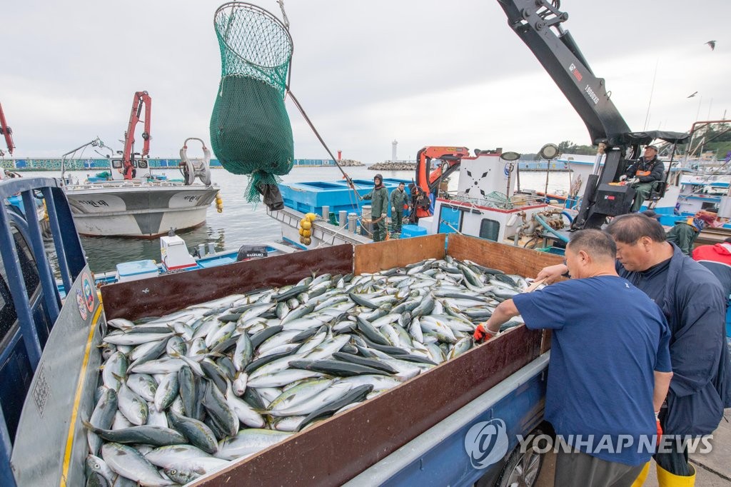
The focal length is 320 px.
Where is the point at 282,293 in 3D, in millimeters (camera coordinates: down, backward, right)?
(579, -3717, -971)

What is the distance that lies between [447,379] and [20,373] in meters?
2.30

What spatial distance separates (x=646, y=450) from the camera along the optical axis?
1.95m

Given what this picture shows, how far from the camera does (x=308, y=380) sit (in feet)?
7.54

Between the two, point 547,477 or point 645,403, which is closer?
point 645,403

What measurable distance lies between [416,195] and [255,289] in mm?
7526

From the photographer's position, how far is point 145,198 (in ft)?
52.1

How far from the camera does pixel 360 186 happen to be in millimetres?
13586

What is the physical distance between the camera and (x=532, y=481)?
281 centimetres

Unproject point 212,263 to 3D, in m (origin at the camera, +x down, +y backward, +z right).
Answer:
(0.44, -6.92, -3.33)

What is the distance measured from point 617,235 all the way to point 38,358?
12.1 ft

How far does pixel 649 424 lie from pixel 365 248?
3.37m

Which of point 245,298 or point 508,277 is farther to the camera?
point 508,277

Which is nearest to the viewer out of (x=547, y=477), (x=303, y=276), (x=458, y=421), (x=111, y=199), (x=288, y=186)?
(x=458, y=421)

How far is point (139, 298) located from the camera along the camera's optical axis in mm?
3172

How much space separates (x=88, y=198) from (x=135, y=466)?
17.9 meters

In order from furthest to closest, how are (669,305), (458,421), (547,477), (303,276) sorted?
(303,276), (547,477), (669,305), (458,421)

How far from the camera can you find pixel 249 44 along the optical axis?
3.30m

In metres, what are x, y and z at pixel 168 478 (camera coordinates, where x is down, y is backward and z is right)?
(1.22, -1.66, -1.02)

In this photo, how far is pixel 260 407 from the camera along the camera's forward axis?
213cm

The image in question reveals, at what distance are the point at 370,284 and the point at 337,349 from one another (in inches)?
59.7

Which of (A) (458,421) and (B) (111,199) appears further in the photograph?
(B) (111,199)

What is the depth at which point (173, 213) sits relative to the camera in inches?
680
